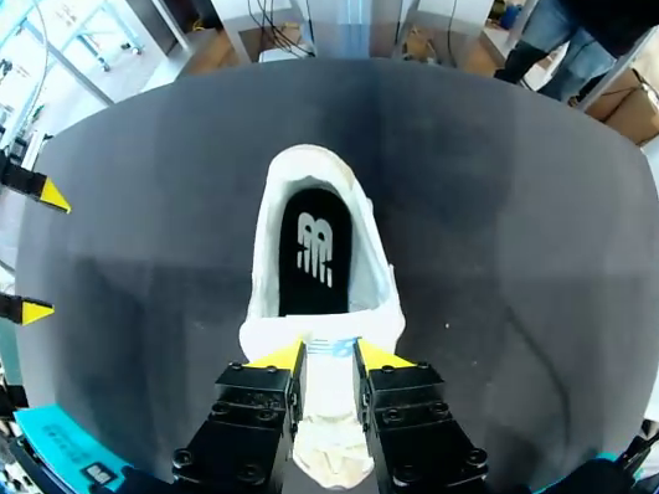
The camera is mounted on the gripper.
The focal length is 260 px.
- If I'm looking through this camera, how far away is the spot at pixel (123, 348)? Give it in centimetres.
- 25.3 cm
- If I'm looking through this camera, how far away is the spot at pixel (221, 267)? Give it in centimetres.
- 26.1 cm
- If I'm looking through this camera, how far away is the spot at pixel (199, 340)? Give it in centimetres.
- 24.9 cm
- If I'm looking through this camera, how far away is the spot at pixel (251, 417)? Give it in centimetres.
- 6.5 cm
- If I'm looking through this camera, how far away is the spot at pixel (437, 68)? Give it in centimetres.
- 28.6 cm
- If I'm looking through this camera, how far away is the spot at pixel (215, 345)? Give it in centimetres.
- 24.7 cm
